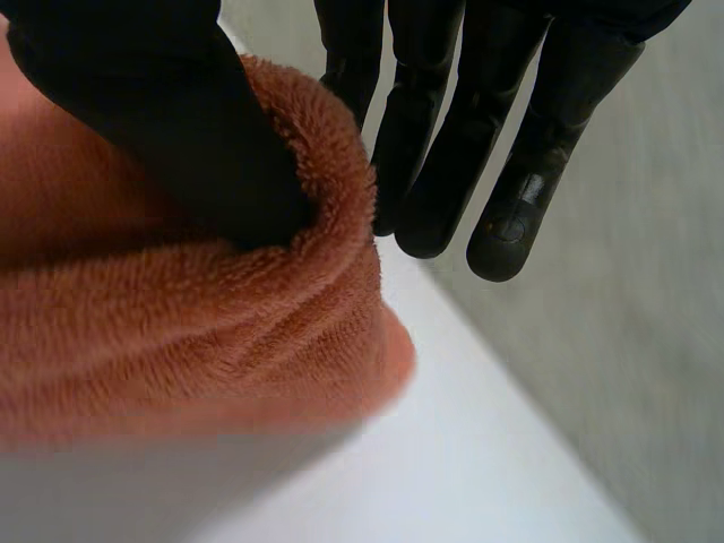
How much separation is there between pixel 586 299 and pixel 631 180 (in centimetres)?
14.5

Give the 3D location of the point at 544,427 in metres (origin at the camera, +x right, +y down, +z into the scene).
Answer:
(0.227, 0.194, 0.538)

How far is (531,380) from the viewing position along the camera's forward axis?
56.4 centimetres

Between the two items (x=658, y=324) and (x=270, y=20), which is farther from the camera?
(x=270, y=20)

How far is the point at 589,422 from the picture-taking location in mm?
536

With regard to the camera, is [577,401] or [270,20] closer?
[577,401]

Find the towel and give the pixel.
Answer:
(171, 328)

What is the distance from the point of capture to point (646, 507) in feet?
1.68

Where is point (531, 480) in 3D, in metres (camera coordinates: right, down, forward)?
(0.164, 0.201, 0.418)

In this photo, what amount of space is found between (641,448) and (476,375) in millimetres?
216

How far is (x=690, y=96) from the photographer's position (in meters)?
0.48

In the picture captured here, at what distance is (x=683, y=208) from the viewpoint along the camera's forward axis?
1.584ft

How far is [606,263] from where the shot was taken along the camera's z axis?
520 mm

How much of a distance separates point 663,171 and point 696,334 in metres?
0.18

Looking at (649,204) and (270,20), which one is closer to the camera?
(649,204)

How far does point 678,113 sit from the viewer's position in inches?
18.96

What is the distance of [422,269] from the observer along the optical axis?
0.61m

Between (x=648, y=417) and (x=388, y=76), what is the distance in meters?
0.55
